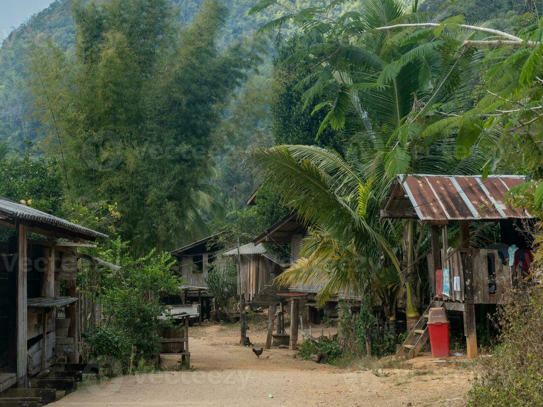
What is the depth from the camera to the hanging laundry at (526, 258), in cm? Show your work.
Edge pixels: (525, 248), (527, 272)
Physical size across the view ≈ 41.8 cm
Apparent size = √((527 − 525)² + (272 − 248)²) = 24 px
Focal length ≈ 630 px
Distance = focal length × physical size ÷ apparent size = 630 × 41.8 ÷ 24 = 1097.2 cm
